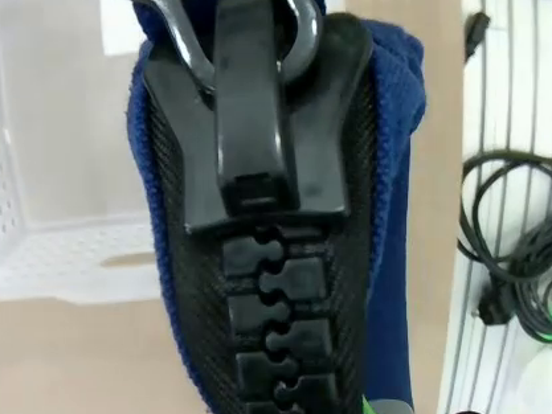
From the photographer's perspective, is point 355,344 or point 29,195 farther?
point 29,195

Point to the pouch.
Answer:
(389, 172)

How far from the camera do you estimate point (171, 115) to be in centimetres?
6.6

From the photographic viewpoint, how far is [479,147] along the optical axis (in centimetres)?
44.0

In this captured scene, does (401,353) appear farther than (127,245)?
No

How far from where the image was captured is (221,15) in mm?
63

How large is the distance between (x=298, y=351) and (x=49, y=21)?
0.274 meters

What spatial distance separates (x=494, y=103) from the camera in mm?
428

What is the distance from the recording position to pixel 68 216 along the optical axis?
28.8 centimetres

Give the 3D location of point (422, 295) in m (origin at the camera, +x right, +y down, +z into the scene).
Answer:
(0.104, 0.062, 0.325)

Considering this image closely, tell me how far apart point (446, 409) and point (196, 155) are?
573mm

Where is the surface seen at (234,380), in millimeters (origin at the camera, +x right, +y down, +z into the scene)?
(-6, 24, 62)

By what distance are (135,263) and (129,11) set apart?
146 millimetres

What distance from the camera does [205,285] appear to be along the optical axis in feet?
0.207

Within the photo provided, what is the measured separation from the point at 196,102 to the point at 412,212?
0.264m

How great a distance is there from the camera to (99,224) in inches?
11.32

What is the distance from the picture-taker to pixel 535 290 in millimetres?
459

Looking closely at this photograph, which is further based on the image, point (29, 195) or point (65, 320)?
point (65, 320)
